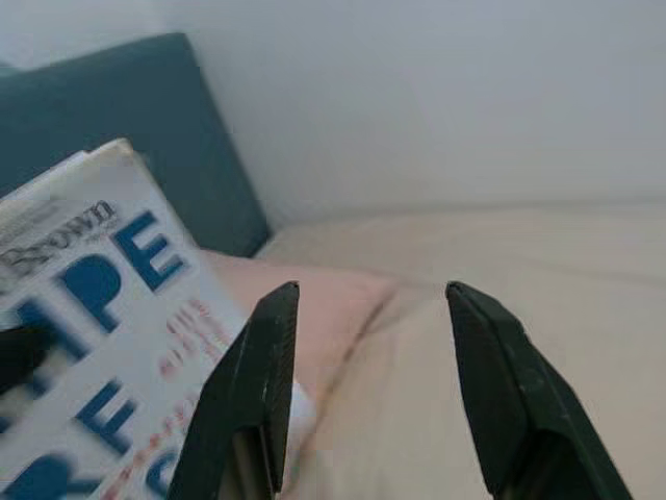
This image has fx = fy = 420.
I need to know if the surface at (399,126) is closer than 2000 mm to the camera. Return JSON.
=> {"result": true}
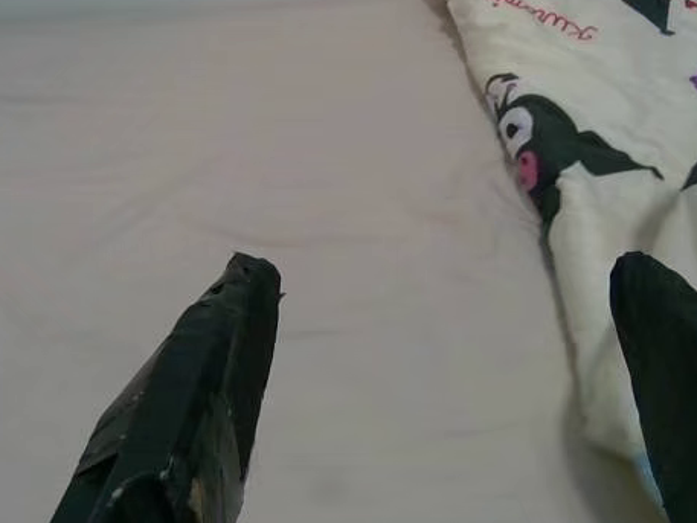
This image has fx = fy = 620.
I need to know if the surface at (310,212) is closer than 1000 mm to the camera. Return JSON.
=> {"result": true}
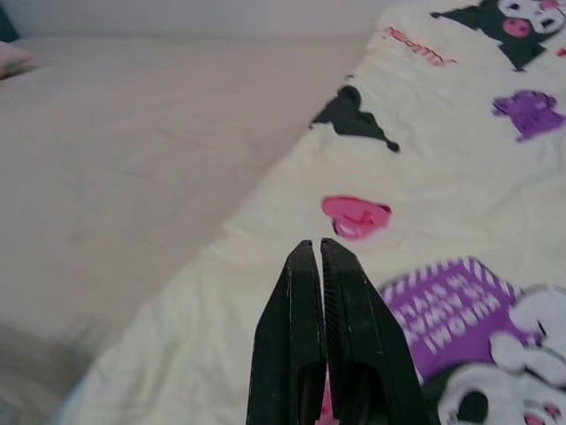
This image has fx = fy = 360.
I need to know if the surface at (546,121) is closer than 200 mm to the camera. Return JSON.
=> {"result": false}
